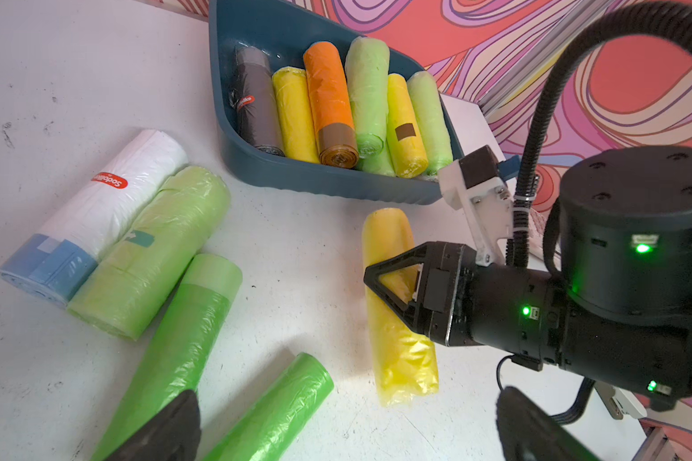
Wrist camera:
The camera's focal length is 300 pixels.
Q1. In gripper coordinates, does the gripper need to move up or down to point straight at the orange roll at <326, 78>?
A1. up

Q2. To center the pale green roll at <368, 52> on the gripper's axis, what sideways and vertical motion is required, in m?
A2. right: 0.031 metres and up: 0.112 metres

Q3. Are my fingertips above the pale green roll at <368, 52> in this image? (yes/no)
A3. no

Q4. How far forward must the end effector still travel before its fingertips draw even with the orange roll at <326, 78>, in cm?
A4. roughly 33.6 centimetres

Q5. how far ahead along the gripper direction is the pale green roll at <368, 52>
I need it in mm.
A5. roughly 391 millimetres

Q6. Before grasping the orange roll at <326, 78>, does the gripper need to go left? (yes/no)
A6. yes

